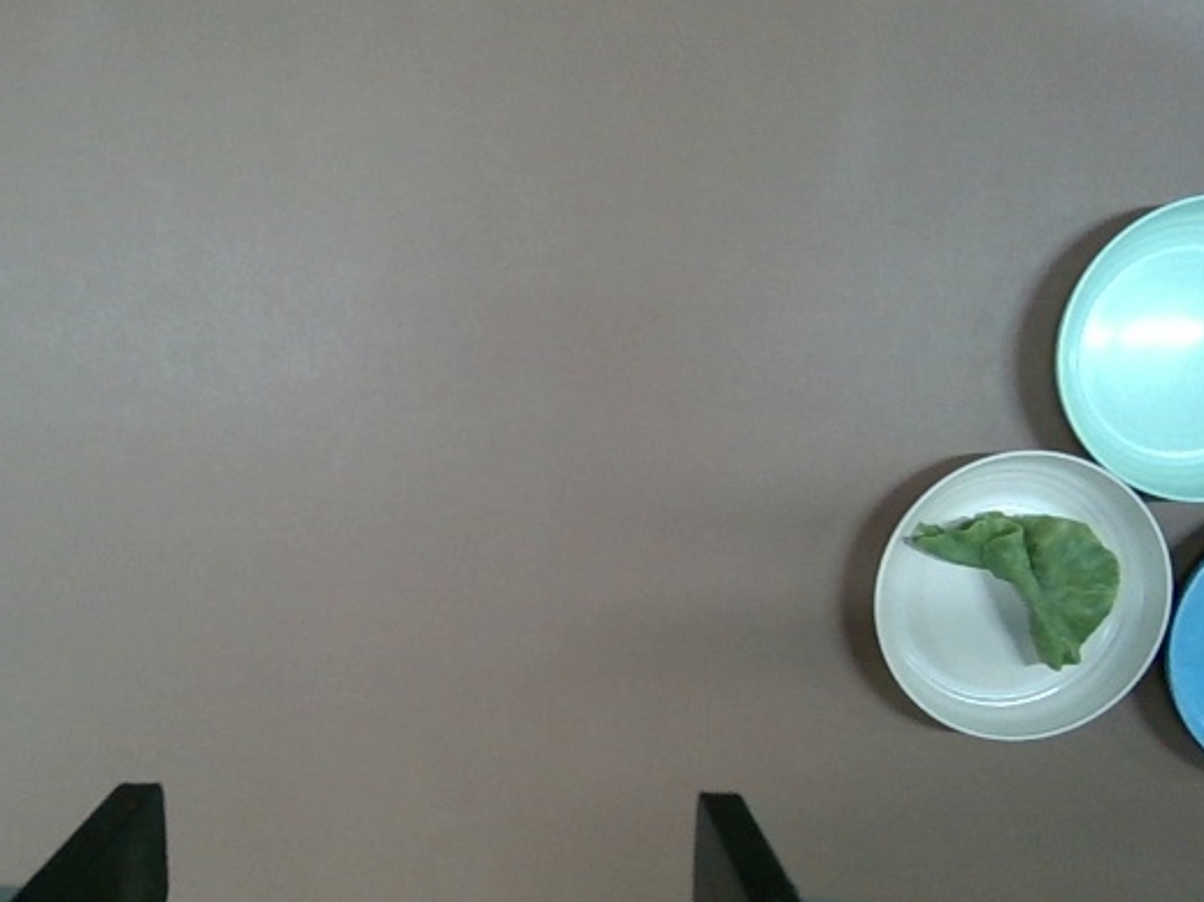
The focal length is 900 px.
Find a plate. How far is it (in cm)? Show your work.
Position in the image: (954, 624)
Endpoints: (875, 595), (1170, 595)
Apparent size = 1170 - 875 = 295 px
Actual size ~ 19.4 cm
Depth = focal length * actual size / apparent size = 900 * 19.4 / 295 = 59.2 cm
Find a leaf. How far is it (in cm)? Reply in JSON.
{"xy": [1056, 566], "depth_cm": 60.1}
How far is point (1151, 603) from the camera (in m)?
0.601
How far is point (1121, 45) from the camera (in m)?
0.583
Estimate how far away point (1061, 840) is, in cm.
64.2
